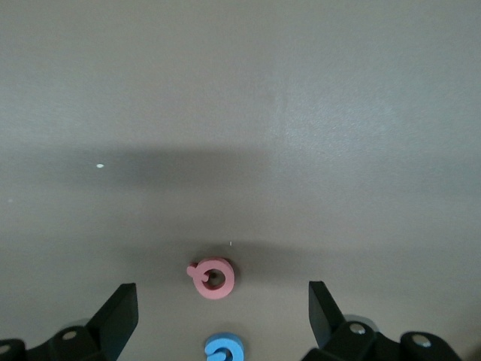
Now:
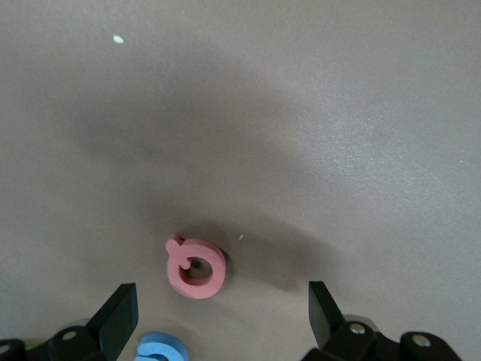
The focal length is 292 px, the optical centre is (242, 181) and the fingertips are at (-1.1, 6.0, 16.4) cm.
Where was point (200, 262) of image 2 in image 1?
[215, 273]
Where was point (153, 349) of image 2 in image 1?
[215, 345]
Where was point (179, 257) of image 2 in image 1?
[199, 275]
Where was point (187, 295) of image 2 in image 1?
[213, 297]
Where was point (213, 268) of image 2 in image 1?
[224, 273]
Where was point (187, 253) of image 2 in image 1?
[203, 270]
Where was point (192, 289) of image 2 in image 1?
[215, 293]
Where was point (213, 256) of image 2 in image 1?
[221, 266]
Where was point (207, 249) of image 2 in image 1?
[216, 262]
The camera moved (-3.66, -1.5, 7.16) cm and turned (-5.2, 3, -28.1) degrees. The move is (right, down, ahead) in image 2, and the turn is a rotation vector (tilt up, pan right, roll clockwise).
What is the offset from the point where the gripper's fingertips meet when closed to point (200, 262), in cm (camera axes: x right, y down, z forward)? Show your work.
Same point in image 1: (215, 273)
Lens distortion: small
Without the rotation = (215, 273) rotated by (5.2, -3, 28.1) degrees = (167, 220)
Disparity in y = 220 - 262 = -42 px
Pixels from centre = 220 - 181 = 39 px
Depth = (focal length * move down - pixels from centre * move ahead) / disparity = (292 * (-1.5) - 39 * 7.16) / (-42) = (-438 - 279.24) / (-42) = -717.24 / (-42) = 17.1 cm
Right of the camera = (x - centre x) * depth / focal length = (200 - 242) * 17.1 / 292 = -2.5 cm
Down from the camera = (y - centre y) * depth / focal length = (262 - 181) * 17.1 / 292 = 4.7 cm
Offset = (right, down, depth) - fingertips = (-2.5, 4.7, 17.1) - (-1.1, 6.0, 16.4) = (-1.4, -1.3, 0.7) cm
Between the fingers? maybe
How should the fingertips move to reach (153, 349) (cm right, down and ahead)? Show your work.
Same point in image 1: (215, 345)
Lens distortion: small
Without the rotation = (215, 345) rotated by (5.2, -3, 28.1) degrees = (136, 280)
Disparity in y = 280 - 349 = -69 px
Pixels from centre = 280 - 181 = 99 px
Depth = (focal length * move down - pixels from centre * move ahead) / disparity = (292 * (-1.5) - 99 * 7.16) / (-69) = (-438 - 708.84) / (-69) = -1146.84 / (-69) = 16.6 cm
Right of the camera = (x - centre x) * depth / focal length = (153 - 242) * 16.6 / 292 = -5.1 cm
Down from the camera = (y - centre y) * depth / focal length = (349 - 181) * 16.6 / 292 = 9.6 cm
Offset = (right, down, depth) - fingertips = (-5.1, 9.6, 16.6) - (-1.1, 6.0, 16.4) = (-4.0, 3.6, 0.2) cm
Between the fingers? no
